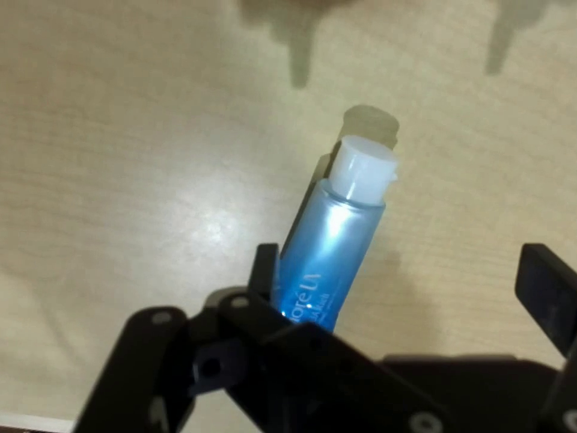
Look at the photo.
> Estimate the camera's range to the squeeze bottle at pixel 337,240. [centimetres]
24 cm
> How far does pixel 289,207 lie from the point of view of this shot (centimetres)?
25 cm
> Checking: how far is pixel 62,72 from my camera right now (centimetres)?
22 cm
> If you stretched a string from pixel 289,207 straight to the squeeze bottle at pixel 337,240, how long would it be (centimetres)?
4 cm
